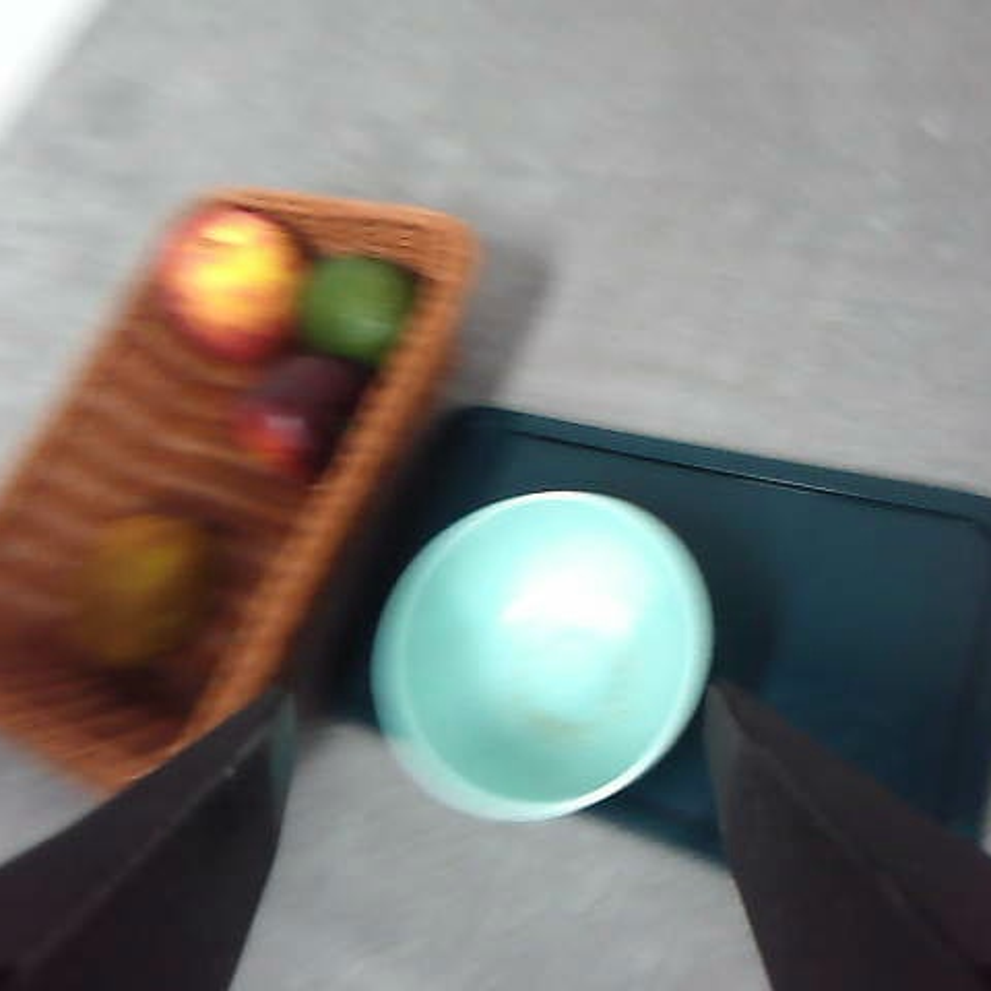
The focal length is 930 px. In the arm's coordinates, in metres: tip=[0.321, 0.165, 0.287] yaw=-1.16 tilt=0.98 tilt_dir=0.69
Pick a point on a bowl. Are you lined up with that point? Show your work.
Bowl: pixel (544, 653)
Going straight down, the gripper lands at: (773, 936)
Gap right in the image: about -0.077 m
Gap up in the image: about 0.111 m
Image right, in the arm's axes = (cos(yaw), sin(yaw)) = (cos(-1.16), sin(-1.16)) = (0.399, -0.917)
Image up, in the arm's axes = (-sin(yaw), cos(yaw)) = (0.917, 0.399)
Move = gap right * image right + gap up * image up = -0.077 * (0.399, -0.917) + 0.111 * (0.917, 0.399) = (0.071, 0.115) m
Target = tip + move = (0.321, 0.165) + (0.071, 0.115) = (0.392, 0.280) m
Distance to move = sqrt(0.071^2 + 0.115^2) = 0.135 m
Lined up (within 0.02 m)? 0.135 >= 0.02, so no
